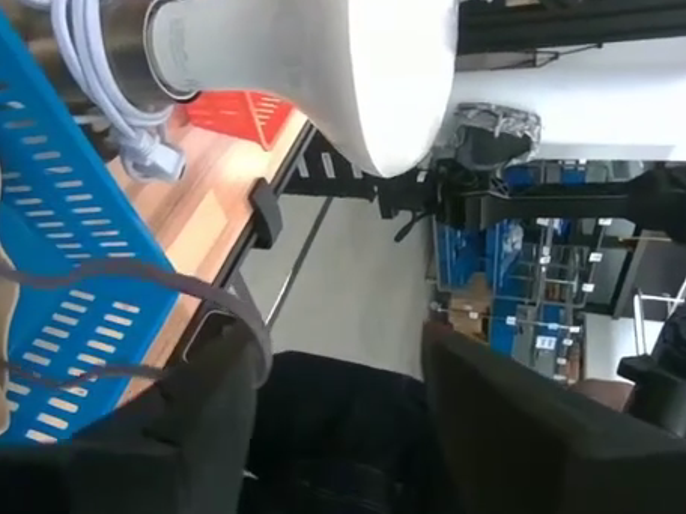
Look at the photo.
range to the point at (515,89): 4.16 meters.
lens-to-point at (582,238) distance: 4.97 meters.
distant one of the point at (622,278), the point at (149,224): The point at (622,278).
which farther the point at (218,242) or the point at (653,60): The point at (653,60).
depth reading for the point at (613,60): 4.02 meters.
real distance the point at (582,238) to the point at (622,278): 0.60 meters.
